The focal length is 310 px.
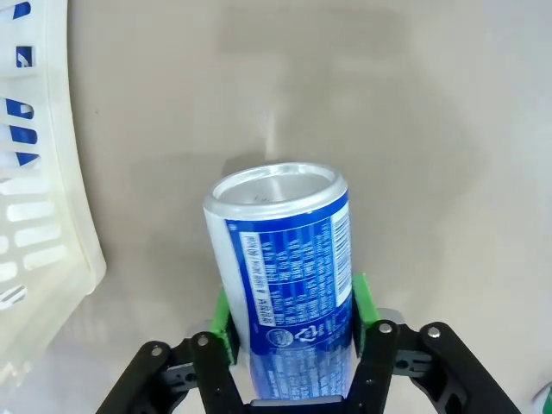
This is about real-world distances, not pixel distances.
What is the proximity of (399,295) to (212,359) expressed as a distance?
111 millimetres

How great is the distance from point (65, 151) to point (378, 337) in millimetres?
156

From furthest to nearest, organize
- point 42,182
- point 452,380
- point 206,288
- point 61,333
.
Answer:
point 61,333, point 206,288, point 42,182, point 452,380

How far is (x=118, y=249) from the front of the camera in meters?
0.155

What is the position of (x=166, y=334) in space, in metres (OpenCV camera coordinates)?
(-0.069, 0.077, 0.178)

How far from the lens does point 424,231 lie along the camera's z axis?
5.73 inches

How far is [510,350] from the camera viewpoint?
18.4 cm

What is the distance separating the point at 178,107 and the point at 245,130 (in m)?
0.032

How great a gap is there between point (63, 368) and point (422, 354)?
0.931ft

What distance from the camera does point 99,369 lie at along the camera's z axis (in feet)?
0.662

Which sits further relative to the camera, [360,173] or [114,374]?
[114,374]

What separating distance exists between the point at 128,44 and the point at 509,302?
26.6cm

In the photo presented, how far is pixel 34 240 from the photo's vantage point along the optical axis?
10.5cm

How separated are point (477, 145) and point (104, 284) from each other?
0.714 ft

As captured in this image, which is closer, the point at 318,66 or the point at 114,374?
the point at 318,66

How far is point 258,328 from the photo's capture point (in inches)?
4.39

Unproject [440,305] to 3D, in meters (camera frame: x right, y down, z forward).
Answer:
(0.098, 0.056, 0.164)

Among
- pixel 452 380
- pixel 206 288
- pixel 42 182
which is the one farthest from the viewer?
pixel 206 288

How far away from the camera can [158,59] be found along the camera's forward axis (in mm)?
118

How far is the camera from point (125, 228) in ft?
0.492

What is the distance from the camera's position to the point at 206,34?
114mm

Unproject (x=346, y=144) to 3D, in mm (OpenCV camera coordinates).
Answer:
(30, -29, 131)
